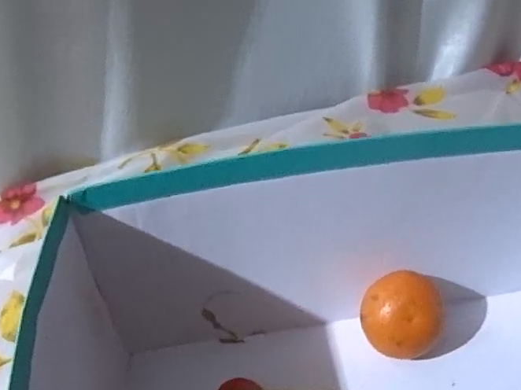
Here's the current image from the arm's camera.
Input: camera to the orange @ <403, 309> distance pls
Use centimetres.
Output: About 26.9 cm.
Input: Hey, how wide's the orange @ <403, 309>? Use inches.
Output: About 1.6 in, judging by the image.
